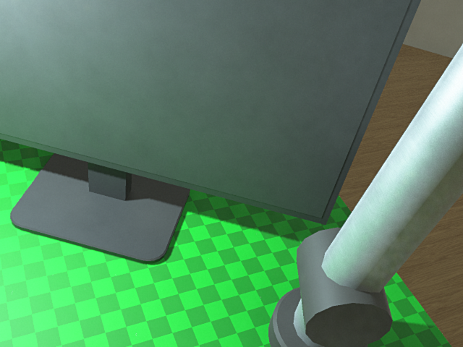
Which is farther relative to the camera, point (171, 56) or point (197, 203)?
point (197, 203)

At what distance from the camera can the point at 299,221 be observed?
0.794m

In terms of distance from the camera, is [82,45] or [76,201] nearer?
[82,45]

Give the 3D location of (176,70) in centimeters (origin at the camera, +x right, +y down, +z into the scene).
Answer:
(-6.1, -11.5, 58.1)

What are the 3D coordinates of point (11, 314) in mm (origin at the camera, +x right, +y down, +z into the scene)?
(-258, 165, 612)

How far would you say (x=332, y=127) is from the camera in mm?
588

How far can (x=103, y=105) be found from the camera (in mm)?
636

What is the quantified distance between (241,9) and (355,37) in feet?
0.380

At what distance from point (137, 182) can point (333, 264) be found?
1.197ft

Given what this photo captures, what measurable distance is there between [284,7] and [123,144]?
280 millimetres

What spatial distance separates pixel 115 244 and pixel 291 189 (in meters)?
0.244

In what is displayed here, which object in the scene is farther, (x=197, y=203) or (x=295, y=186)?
(x=197, y=203)

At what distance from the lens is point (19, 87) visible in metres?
0.645

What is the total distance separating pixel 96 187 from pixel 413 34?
7.597 feet

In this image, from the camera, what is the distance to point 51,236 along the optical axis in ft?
2.277

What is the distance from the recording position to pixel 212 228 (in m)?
0.757

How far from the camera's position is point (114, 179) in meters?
0.731

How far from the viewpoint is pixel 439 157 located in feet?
1.339

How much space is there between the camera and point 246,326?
2.131 ft

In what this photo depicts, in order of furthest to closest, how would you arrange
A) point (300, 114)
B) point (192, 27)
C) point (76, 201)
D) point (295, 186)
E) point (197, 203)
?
1. point (197, 203)
2. point (76, 201)
3. point (295, 186)
4. point (300, 114)
5. point (192, 27)

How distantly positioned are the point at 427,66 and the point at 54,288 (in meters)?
2.341

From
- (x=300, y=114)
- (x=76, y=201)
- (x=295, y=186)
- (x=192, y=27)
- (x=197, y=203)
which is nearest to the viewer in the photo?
(x=192, y=27)

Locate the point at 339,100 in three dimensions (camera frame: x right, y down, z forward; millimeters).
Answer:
(116, -79, 563)
